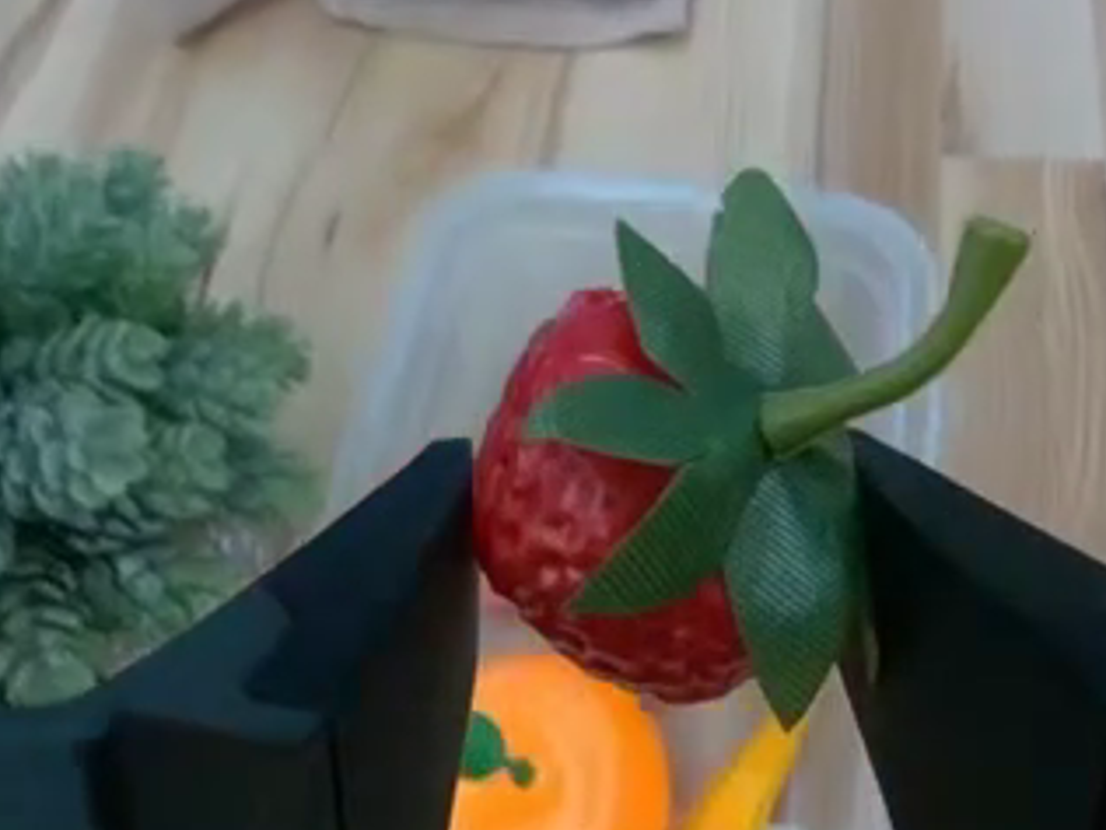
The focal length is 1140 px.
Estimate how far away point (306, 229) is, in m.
0.35
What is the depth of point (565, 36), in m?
0.37
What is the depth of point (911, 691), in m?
0.08
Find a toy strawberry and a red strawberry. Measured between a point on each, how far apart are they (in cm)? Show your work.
Toy strawberry: pixel (663, 471), depth: about 9.2 cm
Red strawberry: pixel (565, 499), depth: about 9.3 cm
Gap in the image plane: about 0.8 cm
Depth gap = 9.3 - 9.2 = 0.1 cm
Straight-line distance = sqrt(gap in the image plane^2 + depth gap^2) = sqrt(0.8^2 + 0.1^2) = 0.8 cm
